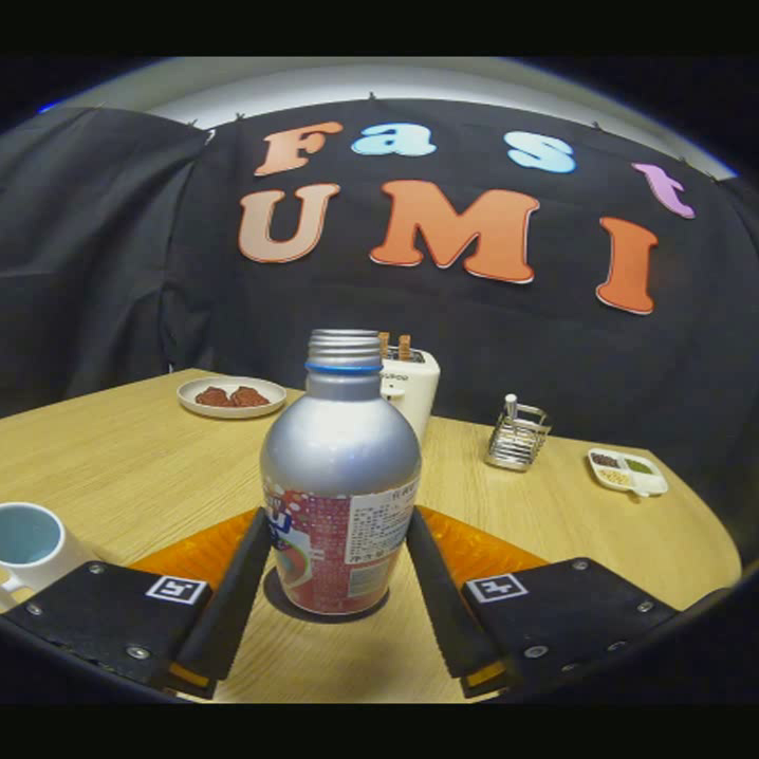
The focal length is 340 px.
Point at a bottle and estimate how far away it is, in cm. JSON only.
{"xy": [339, 496], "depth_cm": 10.7}
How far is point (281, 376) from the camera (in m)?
0.915
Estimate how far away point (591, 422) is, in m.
0.574
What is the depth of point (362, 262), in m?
0.759
